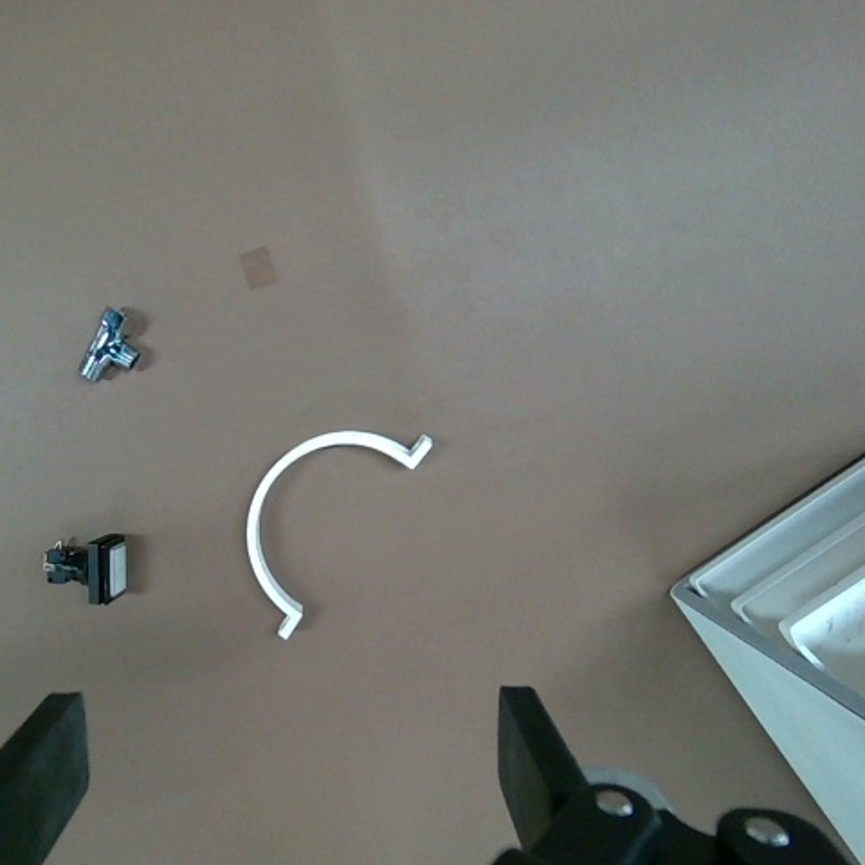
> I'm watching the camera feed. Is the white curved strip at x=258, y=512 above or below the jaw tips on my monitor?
above
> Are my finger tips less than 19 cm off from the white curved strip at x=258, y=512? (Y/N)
N
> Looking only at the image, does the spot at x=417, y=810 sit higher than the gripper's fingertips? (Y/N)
N
